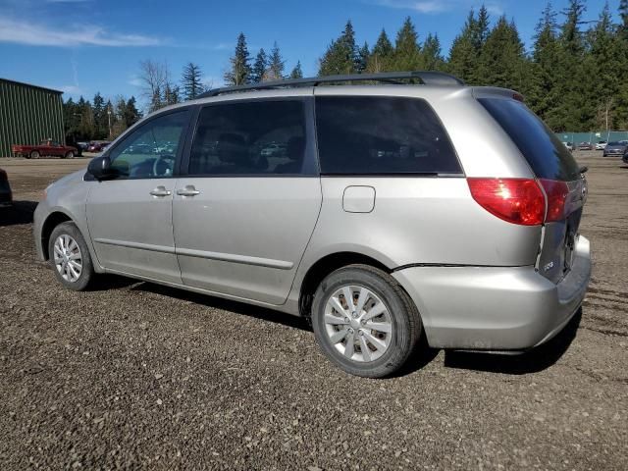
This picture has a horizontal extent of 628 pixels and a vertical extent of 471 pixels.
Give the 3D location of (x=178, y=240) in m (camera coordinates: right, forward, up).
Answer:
(-1.07, 4.23, -0.04)

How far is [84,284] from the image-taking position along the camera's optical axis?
516 centimetres

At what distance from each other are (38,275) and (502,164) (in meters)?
5.06

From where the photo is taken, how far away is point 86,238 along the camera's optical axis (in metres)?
5.03

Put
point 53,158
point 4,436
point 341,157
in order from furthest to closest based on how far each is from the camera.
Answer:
point 53,158 > point 341,157 > point 4,436

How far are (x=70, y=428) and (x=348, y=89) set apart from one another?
2.58 m

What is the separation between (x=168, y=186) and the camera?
427 centimetres

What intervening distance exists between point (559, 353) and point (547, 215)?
132 cm

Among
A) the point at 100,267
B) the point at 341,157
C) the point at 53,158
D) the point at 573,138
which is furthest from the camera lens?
the point at 573,138

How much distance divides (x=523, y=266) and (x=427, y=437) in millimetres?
1034

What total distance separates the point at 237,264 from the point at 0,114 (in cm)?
5179

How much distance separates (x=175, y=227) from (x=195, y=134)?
29.6 inches

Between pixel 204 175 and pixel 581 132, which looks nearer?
pixel 204 175

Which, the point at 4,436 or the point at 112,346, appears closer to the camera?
the point at 4,436

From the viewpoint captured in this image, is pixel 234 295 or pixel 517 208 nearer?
pixel 517 208

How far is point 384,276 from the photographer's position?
3246mm

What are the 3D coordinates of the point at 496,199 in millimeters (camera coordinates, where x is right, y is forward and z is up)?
(979, 2883, 193)

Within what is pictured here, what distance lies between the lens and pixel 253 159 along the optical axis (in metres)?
3.86

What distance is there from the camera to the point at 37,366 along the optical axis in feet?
11.5

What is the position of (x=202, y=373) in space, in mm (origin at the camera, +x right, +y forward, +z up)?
(-717, 3449, -887)

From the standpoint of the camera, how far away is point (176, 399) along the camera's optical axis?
122 inches

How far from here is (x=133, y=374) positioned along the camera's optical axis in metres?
3.42

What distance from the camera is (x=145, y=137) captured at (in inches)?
186
